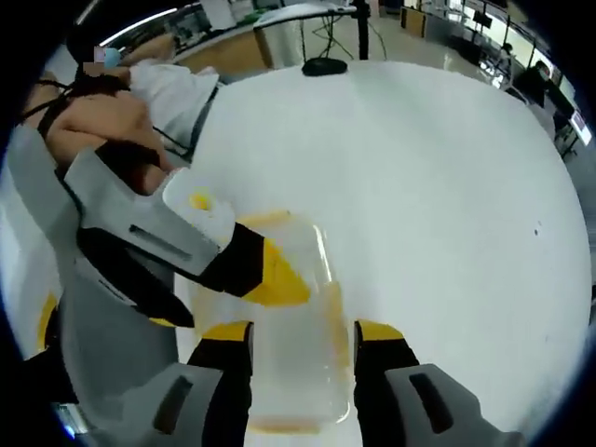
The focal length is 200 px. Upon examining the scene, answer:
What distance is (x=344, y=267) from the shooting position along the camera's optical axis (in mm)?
200

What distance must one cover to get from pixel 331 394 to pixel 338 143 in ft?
1.030

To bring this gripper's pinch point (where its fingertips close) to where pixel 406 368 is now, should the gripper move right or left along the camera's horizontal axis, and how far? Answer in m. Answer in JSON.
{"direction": "right", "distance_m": 0.029}

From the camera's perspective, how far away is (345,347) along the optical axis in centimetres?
17.1

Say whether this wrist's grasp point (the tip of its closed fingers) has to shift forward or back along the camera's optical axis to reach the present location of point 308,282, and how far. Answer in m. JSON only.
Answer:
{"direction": "forward", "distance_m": 0.074}

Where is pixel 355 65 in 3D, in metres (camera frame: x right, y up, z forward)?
(0.130, 0.396, 0.339)

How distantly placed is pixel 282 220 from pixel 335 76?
0.345 meters

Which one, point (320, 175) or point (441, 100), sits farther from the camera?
point (441, 100)

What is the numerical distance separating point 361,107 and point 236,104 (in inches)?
10.05

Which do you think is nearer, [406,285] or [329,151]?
[406,285]

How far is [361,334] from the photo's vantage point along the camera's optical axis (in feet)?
0.269

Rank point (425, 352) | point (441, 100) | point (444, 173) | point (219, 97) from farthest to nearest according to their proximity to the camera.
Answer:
point (219, 97) → point (441, 100) → point (444, 173) → point (425, 352)

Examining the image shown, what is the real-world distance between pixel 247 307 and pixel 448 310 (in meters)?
0.228

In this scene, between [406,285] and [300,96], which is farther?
[300,96]

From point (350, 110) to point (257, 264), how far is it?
1.018ft

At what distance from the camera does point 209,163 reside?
287 millimetres

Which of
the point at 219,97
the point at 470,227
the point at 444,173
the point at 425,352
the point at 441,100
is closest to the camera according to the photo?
the point at 425,352

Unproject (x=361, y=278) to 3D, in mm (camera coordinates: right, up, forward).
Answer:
(62, -51, 193)

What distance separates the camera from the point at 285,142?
27.1 cm

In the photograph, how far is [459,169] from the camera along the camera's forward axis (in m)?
0.211

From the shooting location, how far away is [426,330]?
16.0cm

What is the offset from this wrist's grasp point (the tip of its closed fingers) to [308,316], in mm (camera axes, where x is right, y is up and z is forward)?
(-4, -34, 62)

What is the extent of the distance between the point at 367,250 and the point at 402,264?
43 millimetres

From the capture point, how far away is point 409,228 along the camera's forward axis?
0.200 m

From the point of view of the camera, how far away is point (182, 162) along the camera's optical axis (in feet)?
0.980

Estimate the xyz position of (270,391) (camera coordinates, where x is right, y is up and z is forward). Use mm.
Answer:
(-35, -183, 164)

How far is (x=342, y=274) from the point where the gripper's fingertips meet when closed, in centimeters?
7.7
